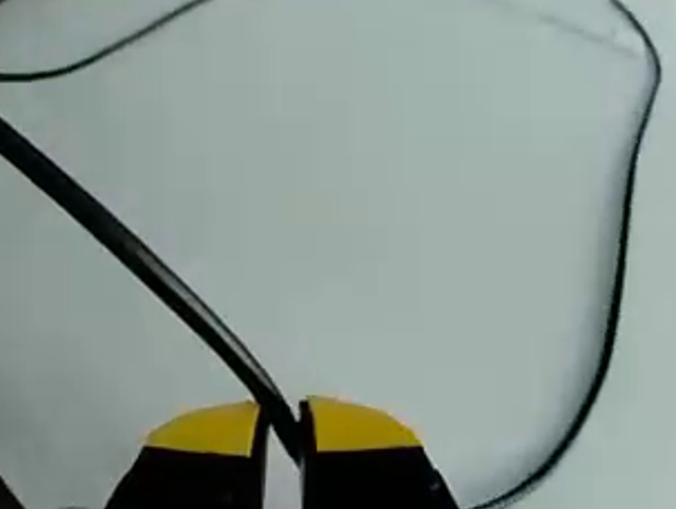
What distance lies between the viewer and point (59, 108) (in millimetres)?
316

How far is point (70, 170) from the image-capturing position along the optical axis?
10.89 inches

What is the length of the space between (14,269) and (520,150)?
1.085 ft

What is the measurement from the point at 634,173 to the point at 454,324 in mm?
188

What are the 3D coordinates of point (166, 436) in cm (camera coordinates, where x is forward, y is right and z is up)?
(8.5, -3.2, -3.7)

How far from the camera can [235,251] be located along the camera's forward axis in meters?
0.248

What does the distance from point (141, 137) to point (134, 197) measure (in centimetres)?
5.7

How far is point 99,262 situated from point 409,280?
16.7 centimetres

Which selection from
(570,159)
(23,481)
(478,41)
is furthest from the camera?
(478,41)

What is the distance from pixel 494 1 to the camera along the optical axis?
43.4 centimetres

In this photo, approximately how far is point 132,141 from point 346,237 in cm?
16.4

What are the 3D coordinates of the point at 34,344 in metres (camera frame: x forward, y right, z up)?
(0.206, -0.153, -0.054)

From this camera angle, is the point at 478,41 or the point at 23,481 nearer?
the point at 23,481

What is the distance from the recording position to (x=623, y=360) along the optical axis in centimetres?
21.3

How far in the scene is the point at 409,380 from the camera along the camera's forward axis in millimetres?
210

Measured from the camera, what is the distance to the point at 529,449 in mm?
189

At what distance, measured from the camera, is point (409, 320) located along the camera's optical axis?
0.228 meters

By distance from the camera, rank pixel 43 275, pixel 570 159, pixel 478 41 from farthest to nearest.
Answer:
pixel 478 41, pixel 570 159, pixel 43 275

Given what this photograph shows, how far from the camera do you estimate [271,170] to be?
0.282 metres

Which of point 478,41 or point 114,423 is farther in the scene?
point 478,41

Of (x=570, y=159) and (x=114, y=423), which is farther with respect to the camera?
(x=570, y=159)

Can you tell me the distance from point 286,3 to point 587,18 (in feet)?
1.111

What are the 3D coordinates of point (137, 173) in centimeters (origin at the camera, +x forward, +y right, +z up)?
(27.8, -12.7, 5.0)
